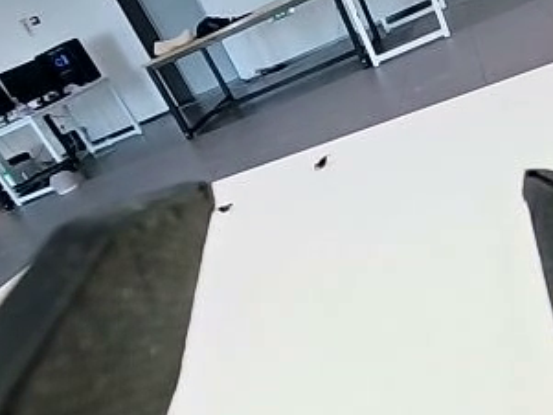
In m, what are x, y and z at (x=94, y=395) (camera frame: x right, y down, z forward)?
(-0.020, 0.021, 0.066)

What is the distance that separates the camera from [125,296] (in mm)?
72

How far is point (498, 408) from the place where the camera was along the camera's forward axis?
0.200 metres

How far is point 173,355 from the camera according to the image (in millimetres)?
84

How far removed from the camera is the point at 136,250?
0.249 ft

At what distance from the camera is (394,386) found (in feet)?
0.764

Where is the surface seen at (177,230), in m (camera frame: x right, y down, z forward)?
(-0.015, 0.003, 0.087)

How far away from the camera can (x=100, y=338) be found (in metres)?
0.068

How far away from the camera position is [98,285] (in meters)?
0.068

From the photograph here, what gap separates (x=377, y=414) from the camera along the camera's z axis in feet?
0.741

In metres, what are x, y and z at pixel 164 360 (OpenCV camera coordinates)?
(-0.015, 0.021, 0.081)

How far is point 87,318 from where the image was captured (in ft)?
0.216
